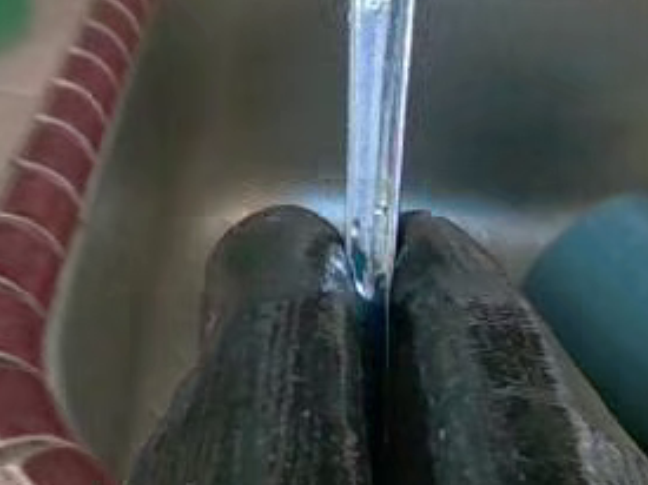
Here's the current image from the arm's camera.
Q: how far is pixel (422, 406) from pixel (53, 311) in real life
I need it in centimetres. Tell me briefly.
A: The segment joining pixel (53, 311) and pixel (422, 406) has a length of 12.7 cm.
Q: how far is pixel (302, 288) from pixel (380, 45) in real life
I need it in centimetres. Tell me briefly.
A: The segment joining pixel (380, 45) and pixel (302, 288) has a length of 2.6 cm.
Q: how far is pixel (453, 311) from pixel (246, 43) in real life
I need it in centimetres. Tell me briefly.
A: The segment joining pixel (246, 43) and pixel (453, 311) has a length of 31.7 cm.
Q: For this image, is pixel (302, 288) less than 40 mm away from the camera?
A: Nope.
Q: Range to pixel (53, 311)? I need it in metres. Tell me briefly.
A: The distance between the lens and pixel (53, 311) is 0.183 m.
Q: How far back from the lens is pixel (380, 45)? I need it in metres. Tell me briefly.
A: The z-distance from the camera to pixel (380, 45) is 0.090 m.
